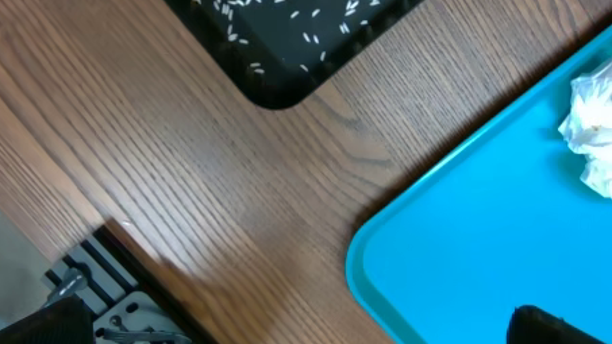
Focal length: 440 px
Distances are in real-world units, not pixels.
- Checking: how far is the spot at (262, 212) from the spot at (266, 223)?
- 9 mm
- Are the camera and the spot at (222, 101) separated by more than 170 mm?
- yes
- Is the spot at (312, 289) in excess of 520 mm from the lens?
- no
- Tell me the distance between the camera and the spot at (266, 223).
- 335 mm
- how far away is the spot at (605, 169) from the camera in this shot
- 280 mm
- how far away is the spot at (476, 150) from the camera in this shot
- 314 mm
- From this vantage point, how far off is the spot at (262, 212)?
- 333 mm
- At what distance from the camera does the spot at (346, 293) appear?
- 350 mm
